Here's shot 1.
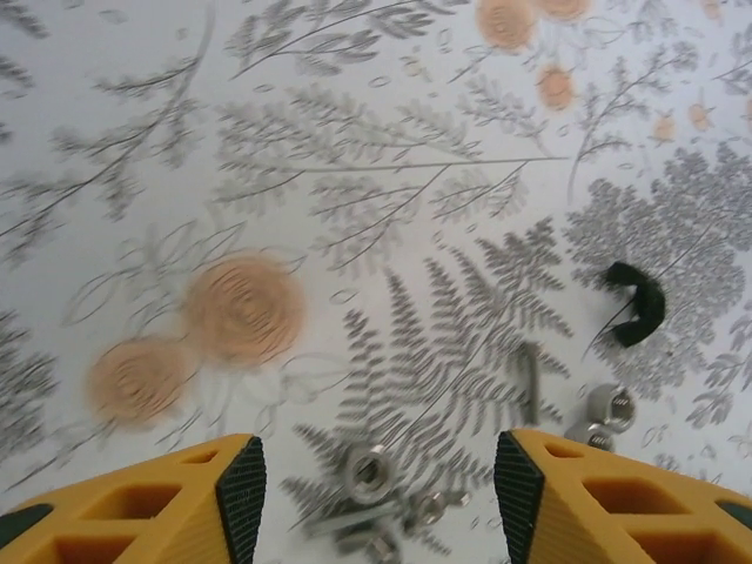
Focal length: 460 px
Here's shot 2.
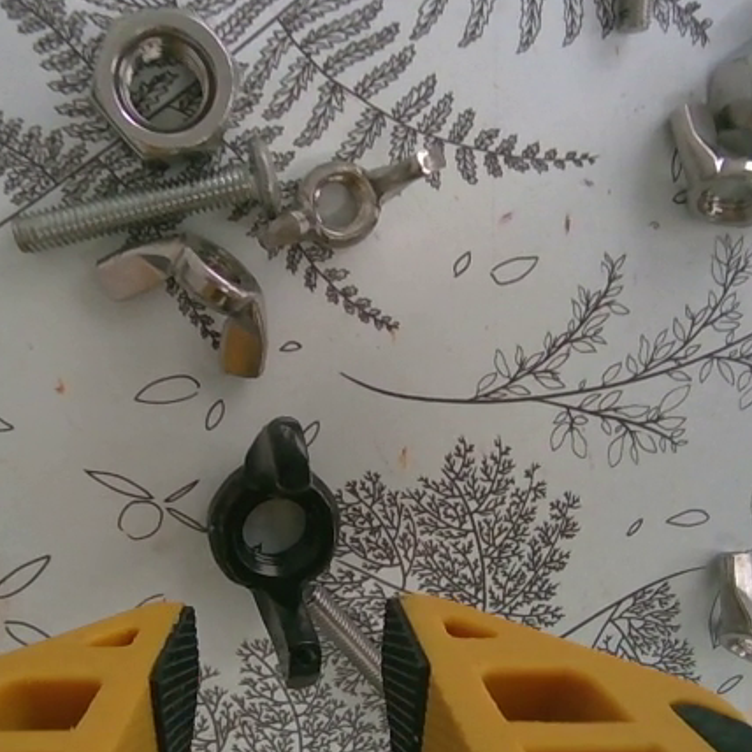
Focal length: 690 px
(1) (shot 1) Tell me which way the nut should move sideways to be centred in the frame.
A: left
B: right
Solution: A
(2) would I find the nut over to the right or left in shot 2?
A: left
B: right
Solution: A
